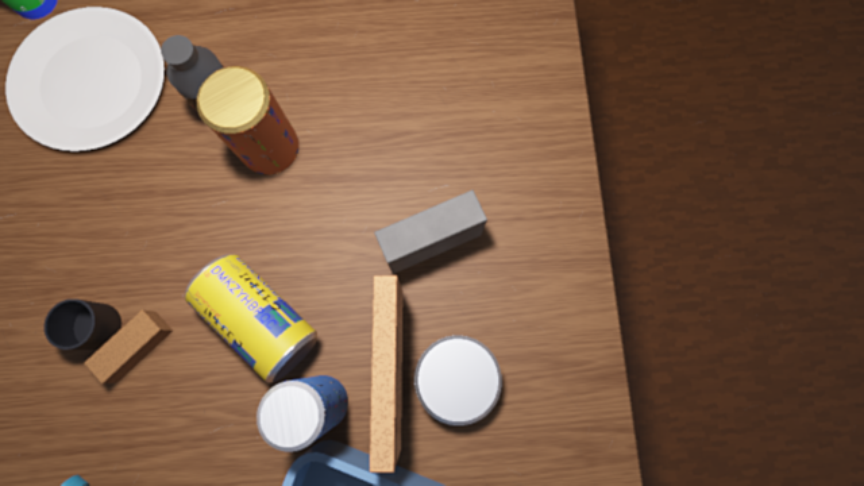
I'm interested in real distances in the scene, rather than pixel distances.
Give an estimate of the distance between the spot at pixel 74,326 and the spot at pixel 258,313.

about 21.6 cm

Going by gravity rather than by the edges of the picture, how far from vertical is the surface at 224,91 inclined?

about 90°

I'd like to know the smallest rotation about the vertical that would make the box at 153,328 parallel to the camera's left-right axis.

about 46°

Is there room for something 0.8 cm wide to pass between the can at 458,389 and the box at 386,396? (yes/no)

yes

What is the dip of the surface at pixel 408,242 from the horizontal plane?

about 0°

